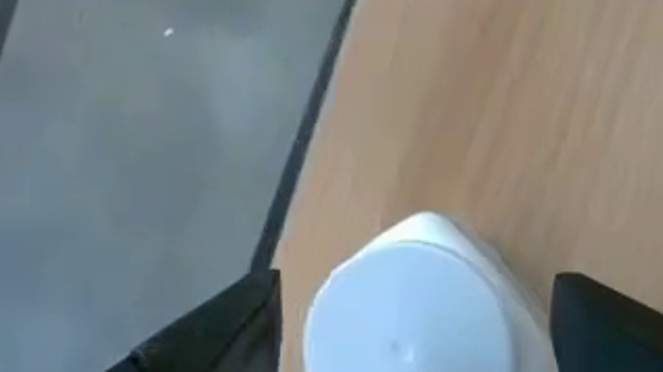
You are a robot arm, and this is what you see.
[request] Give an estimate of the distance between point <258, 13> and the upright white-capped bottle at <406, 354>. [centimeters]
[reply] Somewhere around 134.5 cm.
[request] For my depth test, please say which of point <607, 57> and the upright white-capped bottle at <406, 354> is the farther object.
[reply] Point <607, 57> is the more distant one.
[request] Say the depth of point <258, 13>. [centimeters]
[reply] It's 139.9 cm away.
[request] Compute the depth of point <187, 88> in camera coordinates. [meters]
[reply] About 1.439 m from the camera.
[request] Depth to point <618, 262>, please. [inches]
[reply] It's 7.2 in away.
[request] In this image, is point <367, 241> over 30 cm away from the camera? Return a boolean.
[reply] False
